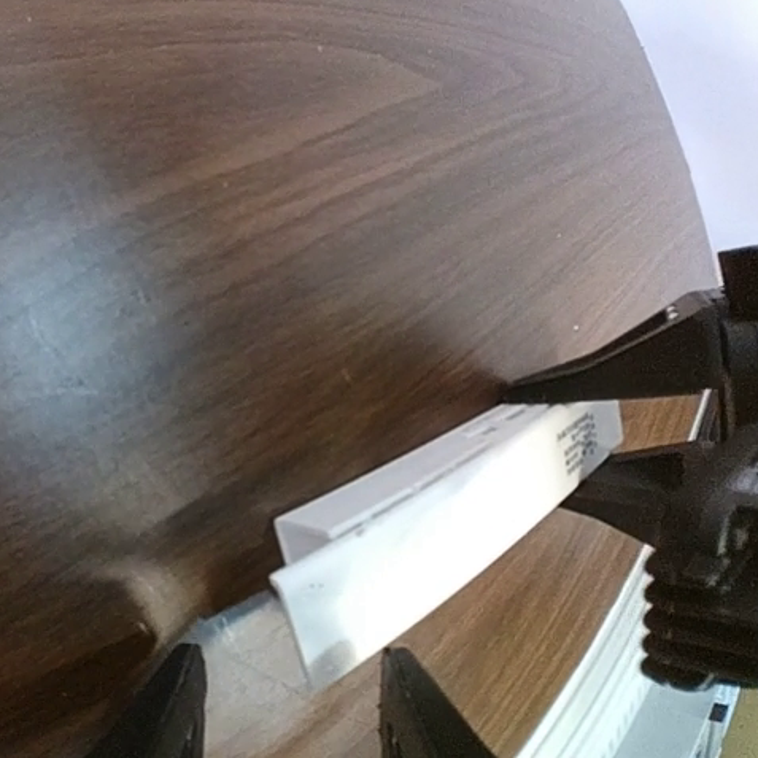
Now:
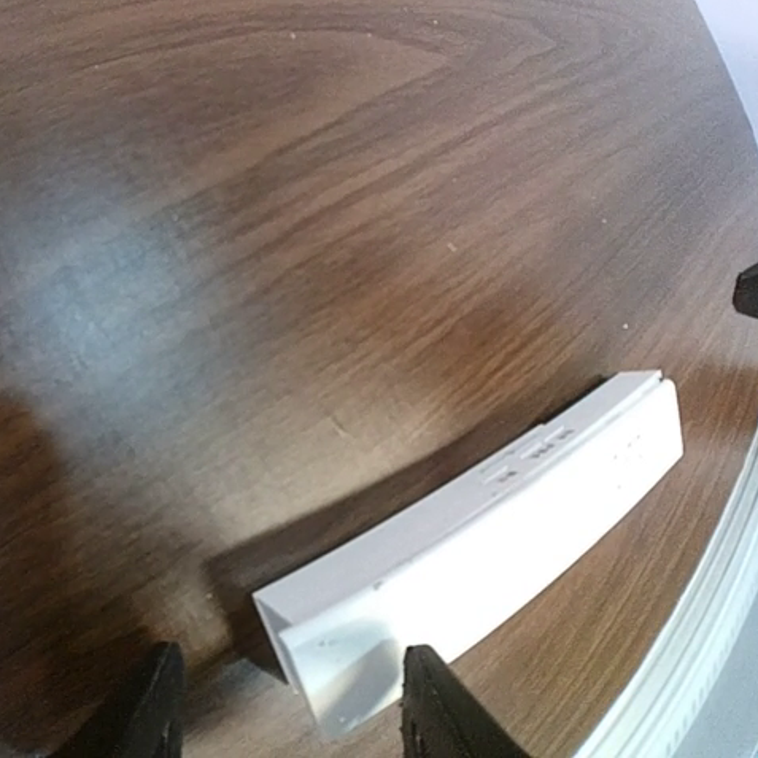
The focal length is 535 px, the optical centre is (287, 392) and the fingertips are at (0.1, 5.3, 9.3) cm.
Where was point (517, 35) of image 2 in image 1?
[496, 70]
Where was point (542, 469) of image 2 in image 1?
[520, 428]
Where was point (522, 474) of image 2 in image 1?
[502, 430]
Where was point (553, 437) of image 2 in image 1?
[516, 411]
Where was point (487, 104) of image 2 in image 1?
[469, 125]
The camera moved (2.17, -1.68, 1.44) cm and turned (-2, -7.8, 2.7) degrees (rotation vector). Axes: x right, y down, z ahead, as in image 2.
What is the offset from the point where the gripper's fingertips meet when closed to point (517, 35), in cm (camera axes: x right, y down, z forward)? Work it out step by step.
In image 1: (496, 70)
Lens distortion: too large to triangulate
Depth by eye ≈ 16.2 cm
Right of the camera ≈ 8.9 cm
Down from the camera ≈ -13.8 cm
From the fingertips = (right, down, depth) − fingertips = (8.9, -13.8, 16.2) − (0.1, 5.3, 9.3) = (8.8, -19.1, 6.9) cm
Would closing now pinch that exact spot? no
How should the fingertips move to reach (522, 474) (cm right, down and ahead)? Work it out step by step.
In image 1: (502, 430)
Lens distortion: significant, but it mostly cancels in the depth
With the camera's turn undone = (502, 430) rotated by (2, 7.8, -2.7) degrees = (593, 401)
Disparity in y = 401 − 474 = -73 px
Pixels from centre = 401 − 392 = 9 px
Depth = (focal length × move down − pixels from centre × move ahead) / disparity = (535 × (-1.68) − 9 × 1.44) / (-73) = (-898.8 − 12.96) / (-73) = -911.76 / (-73) = 12.5 cm
Right of the camera ≈ 5.9 cm
Down from the camera ≈ 2.1 cm
From the fingertips = (right, down, depth) − fingertips = (5.9, 2.1, 12.5) − (0.1, 5.3, 9.3) = (5.8, -3.2, 3.2) cm
Would closing now pinch that exact spot? no
